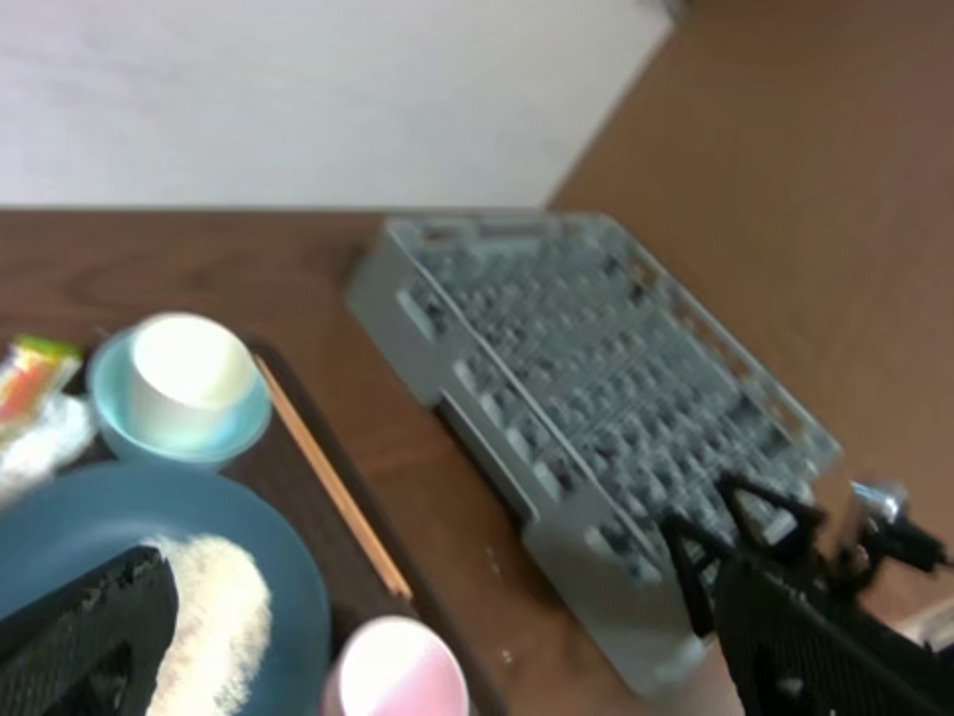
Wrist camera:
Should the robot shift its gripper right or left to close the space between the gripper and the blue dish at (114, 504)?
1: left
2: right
1
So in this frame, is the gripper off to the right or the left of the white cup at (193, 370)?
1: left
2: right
2
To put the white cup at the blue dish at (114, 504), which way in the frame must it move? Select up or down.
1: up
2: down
2
